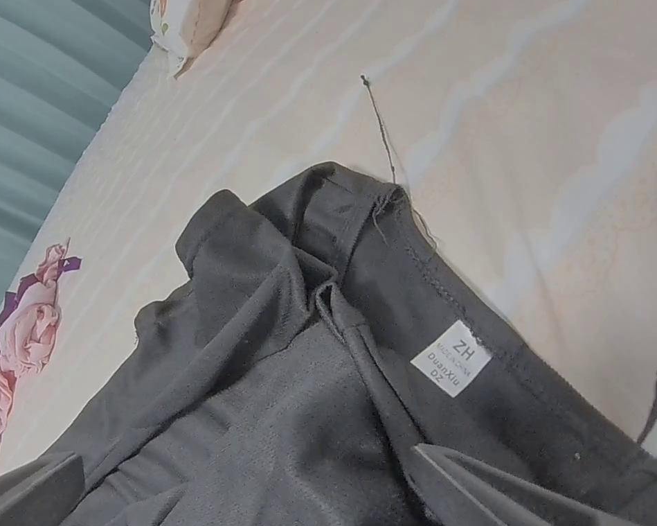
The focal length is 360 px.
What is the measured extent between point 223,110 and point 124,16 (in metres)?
1.31

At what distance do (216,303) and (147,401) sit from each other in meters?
0.09

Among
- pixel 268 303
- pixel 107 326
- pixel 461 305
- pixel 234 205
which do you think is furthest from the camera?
pixel 107 326

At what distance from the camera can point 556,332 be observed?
0.368ft

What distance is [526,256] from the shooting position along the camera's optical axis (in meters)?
0.13

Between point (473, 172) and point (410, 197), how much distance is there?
31mm

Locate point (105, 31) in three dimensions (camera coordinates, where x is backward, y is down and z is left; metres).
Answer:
(-1.104, -0.956, 0.834)

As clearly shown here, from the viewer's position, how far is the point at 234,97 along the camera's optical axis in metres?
0.34

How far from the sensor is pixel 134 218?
392 millimetres

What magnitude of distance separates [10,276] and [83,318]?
1.74 meters

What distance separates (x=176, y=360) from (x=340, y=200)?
13.0cm

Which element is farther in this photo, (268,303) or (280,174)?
(280,174)

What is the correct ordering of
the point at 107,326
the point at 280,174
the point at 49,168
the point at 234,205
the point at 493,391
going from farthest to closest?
the point at 49,168
the point at 107,326
the point at 280,174
the point at 234,205
the point at 493,391

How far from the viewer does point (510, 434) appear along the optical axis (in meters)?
0.10

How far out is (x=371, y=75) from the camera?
0.23 m

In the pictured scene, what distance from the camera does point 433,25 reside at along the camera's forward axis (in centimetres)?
21.0

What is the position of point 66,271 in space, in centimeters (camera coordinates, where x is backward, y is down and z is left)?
(-52.6, 1.2, 46.3)

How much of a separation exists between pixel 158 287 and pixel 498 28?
306mm

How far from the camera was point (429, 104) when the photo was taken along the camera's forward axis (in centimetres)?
18.6

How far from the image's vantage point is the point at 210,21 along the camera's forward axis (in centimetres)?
48.6

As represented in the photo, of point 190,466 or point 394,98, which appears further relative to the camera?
point 394,98

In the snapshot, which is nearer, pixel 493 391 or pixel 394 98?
pixel 493 391

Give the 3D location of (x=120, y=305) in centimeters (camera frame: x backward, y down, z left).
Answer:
(-32.0, 4.3, 20.9)
